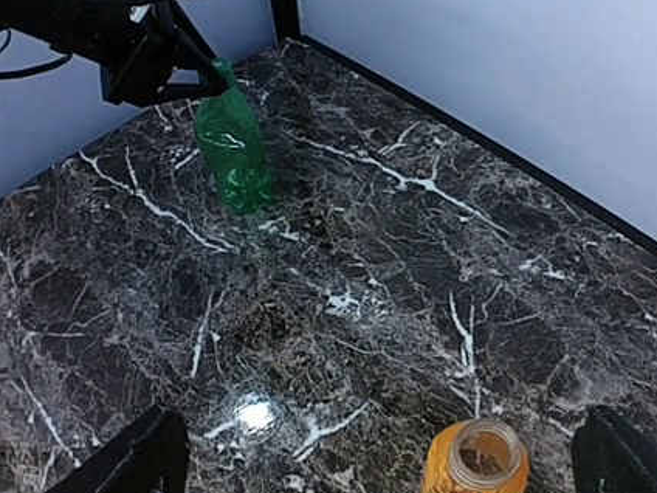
<question>What's the approach-axis offset to the green bottle from the fingertips in inches?</question>
<answer>14.5</answer>
<question>Figure out whether the green bottle lies left or right of the hand.</question>
<answer>left</answer>
